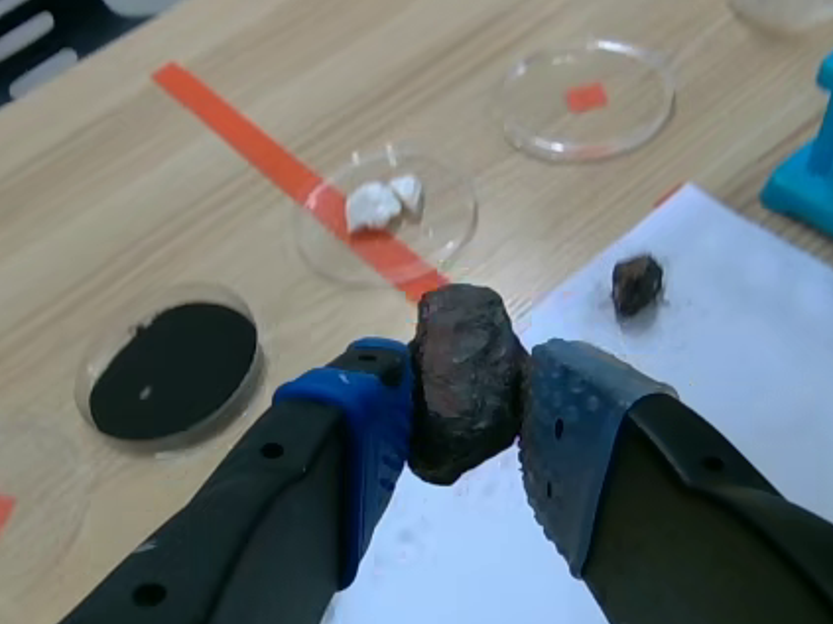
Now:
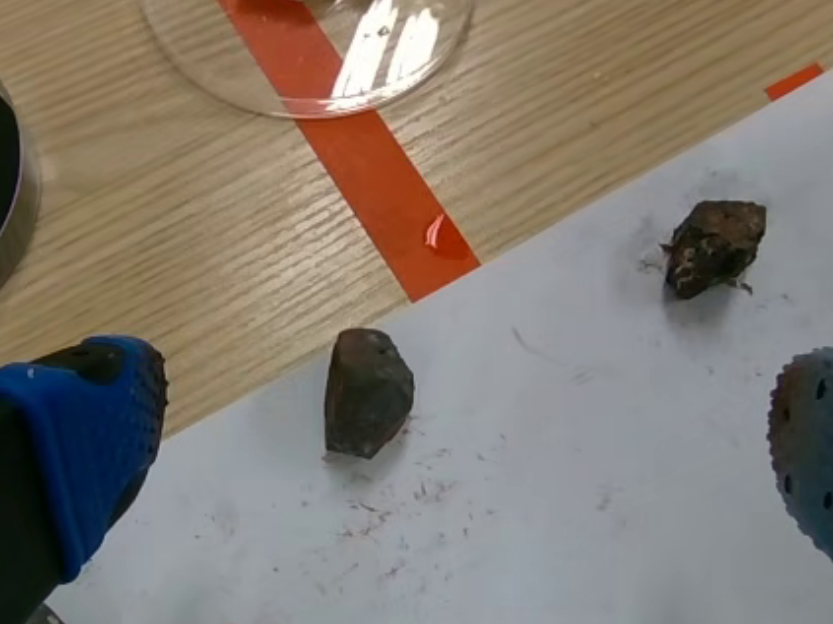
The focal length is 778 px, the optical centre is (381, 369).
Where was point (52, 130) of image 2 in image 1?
[266, 321]
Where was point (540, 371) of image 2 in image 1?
hidden
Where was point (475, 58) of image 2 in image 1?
[483, 232]
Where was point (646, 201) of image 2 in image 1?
[595, 275]
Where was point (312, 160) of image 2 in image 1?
[405, 301]
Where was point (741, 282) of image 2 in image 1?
[661, 300]
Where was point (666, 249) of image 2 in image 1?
[612, 296]
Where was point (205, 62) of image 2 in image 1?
[339, 269]
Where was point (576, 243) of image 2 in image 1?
[559, 305]
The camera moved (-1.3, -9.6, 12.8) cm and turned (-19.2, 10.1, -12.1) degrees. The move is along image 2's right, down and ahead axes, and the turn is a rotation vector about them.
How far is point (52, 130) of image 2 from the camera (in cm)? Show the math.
Match in image 1: (266, 321)
Lens distortion: small
Without the rotation = (266, 321) rotated by (19.2, -10.1, 12.1) degrees = (148, -7)
Disparity in y = -7 - 130 = -137 px
Pixels from centre = -7 - 369 = -376 px
Depth = (focal length · move down - pixels from centre · move ahead) / disparity = (778 · (-9.6) - (-376) · 12.8) / (-137) = (-7468.8 - (-4812.8)) / (-137) = -2656 / (-137) = 19.4 cm
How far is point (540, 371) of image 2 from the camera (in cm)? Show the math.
Match in image 1: hidden, so can't triangulate
Depth by eye ≈ 18.3 cm
